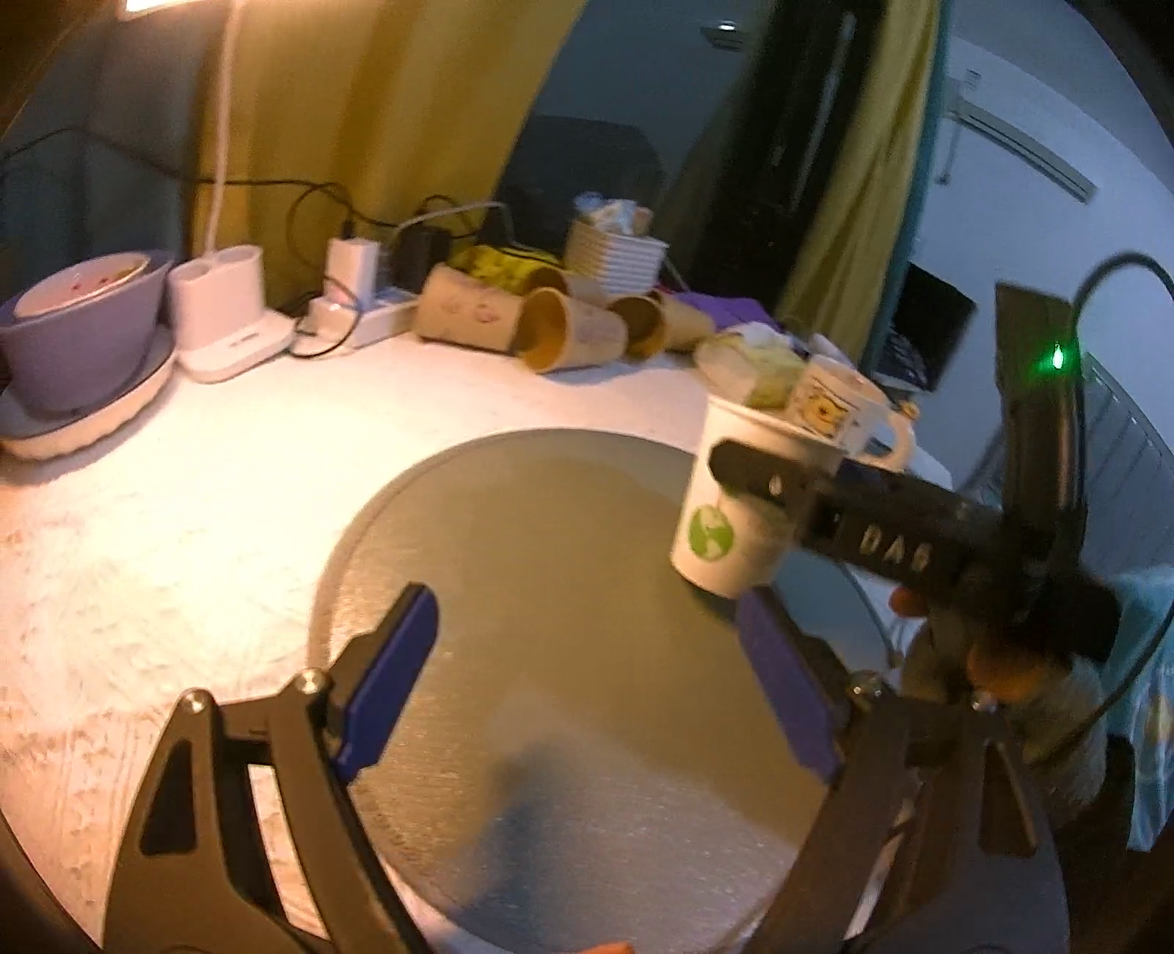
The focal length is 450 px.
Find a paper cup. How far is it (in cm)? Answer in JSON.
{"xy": [560, 332], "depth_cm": 37.1}
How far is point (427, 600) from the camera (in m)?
0.108
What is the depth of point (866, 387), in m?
0.415
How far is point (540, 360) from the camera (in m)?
0.380
